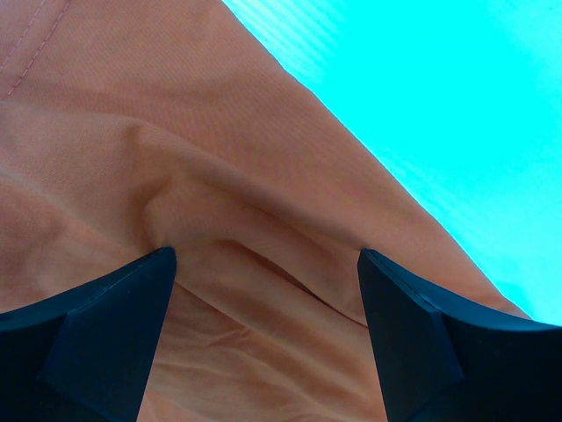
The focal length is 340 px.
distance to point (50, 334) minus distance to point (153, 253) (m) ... -0.065
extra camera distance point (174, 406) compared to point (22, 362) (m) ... 0.103
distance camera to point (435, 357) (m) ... 0.076
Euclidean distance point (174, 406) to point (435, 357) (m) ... 0.138
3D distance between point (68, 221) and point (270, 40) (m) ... 0.108
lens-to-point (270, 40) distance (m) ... 0.135
